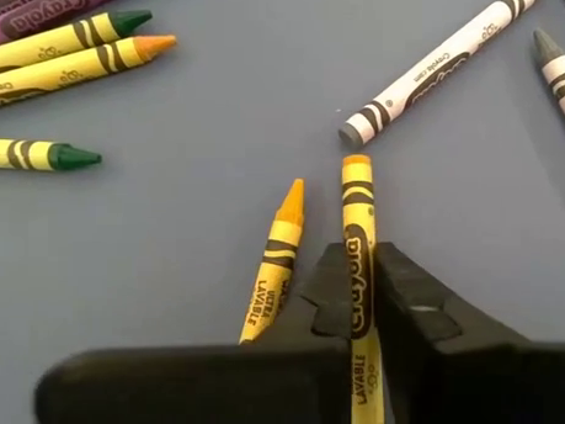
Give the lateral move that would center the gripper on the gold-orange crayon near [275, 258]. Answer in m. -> Left 0.02 meters.
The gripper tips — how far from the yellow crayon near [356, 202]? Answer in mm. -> 19 millimeters.
